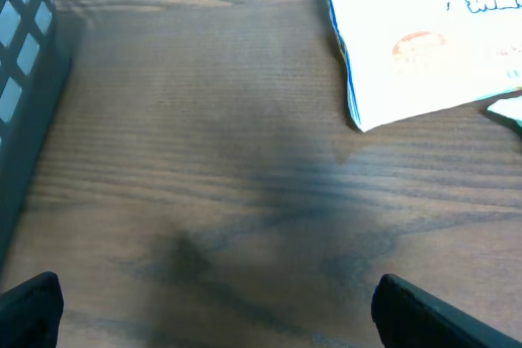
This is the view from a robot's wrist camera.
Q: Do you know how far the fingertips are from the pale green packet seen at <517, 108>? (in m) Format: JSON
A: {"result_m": 0.208}
